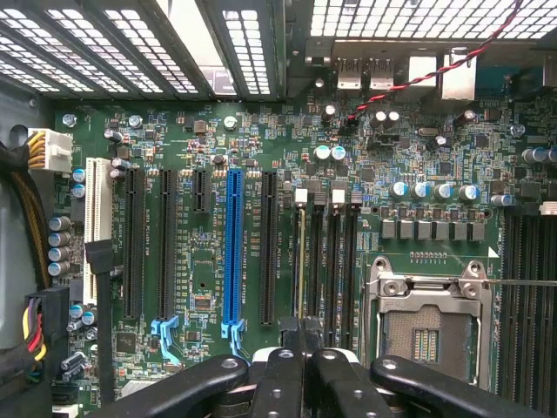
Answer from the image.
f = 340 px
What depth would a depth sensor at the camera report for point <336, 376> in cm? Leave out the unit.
9.4
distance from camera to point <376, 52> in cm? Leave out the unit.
17.9
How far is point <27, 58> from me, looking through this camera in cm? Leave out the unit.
15.4
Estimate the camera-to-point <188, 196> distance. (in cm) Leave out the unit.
20.9
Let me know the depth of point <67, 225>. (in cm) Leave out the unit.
21.0
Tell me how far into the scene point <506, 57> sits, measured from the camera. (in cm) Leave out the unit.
18.0
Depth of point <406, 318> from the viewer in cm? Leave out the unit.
20.2
